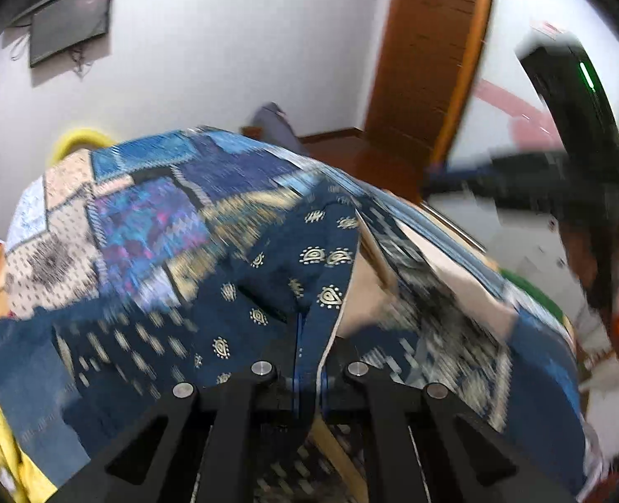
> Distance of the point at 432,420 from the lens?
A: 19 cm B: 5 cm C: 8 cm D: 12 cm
B
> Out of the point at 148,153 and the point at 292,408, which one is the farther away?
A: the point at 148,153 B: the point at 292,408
A
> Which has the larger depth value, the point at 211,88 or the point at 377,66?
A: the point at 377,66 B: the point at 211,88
A
